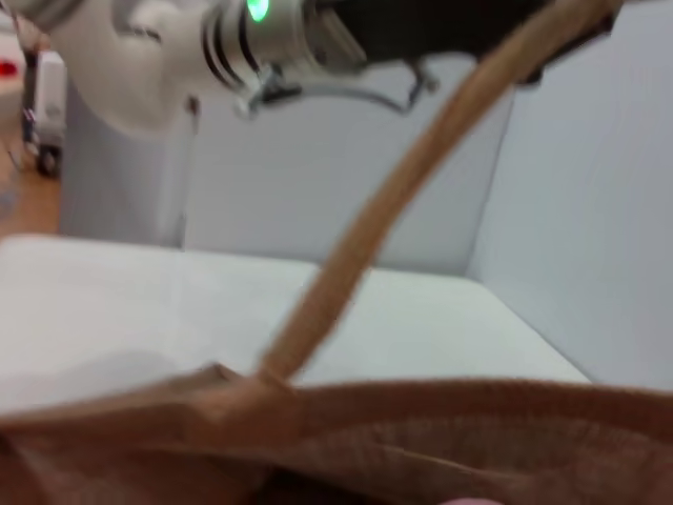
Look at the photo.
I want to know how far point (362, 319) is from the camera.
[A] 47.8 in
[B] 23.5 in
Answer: B
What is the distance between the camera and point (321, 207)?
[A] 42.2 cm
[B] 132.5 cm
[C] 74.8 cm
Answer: C
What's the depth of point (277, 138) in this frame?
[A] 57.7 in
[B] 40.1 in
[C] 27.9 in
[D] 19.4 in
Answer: C
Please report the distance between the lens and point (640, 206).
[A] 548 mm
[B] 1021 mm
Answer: A
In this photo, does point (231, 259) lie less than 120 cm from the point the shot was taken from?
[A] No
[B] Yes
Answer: B
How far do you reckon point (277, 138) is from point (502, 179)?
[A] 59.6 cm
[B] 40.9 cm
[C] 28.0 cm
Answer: C
